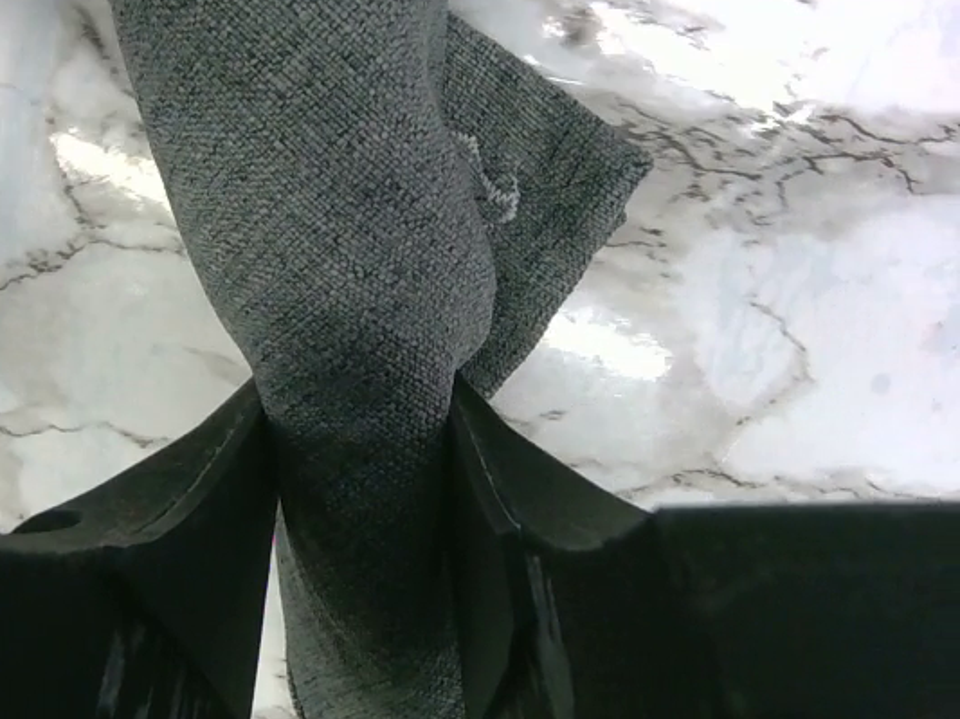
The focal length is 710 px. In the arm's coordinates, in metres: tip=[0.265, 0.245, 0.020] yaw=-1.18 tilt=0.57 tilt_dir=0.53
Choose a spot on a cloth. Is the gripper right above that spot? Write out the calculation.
Cloth: at (393, 200)
Spot straight below the gripper: (359, 387)
Gap right in the image ~ 0.010 m
Gap up in the image ~ 0.046 m
Image right, in the arm's axes = (cos(yaw), sin(yaw)) = (cos(-1.18), sin(-1.18)) = (0.381, -0.925)
Image up, in the arm's axes = (-sin(yaw), cos(yaw)) = (0.925, 0.381)
Move = gap right * image right + gap up * image up = 0.010 * (0.381, -0.925) + 0.046 * (0.925, 0.381) = (0.046, 0.008) m
New position = tip + move = (0.265, 0.245) + (0.046, 0.008) = (0.311, 0.253) m
Distance to move = sqrt(0.046**2 + 0.008**2) = 0.047 m
Lined up (within 0.02 m)? 0.047 >= 0.02, so no
